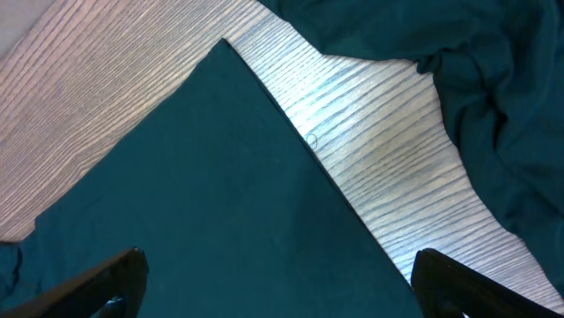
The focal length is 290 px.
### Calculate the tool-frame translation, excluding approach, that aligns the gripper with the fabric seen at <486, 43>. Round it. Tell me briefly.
It's 16 cm right and 6 cm up.

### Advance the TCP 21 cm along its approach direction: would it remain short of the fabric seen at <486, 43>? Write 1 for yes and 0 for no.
0

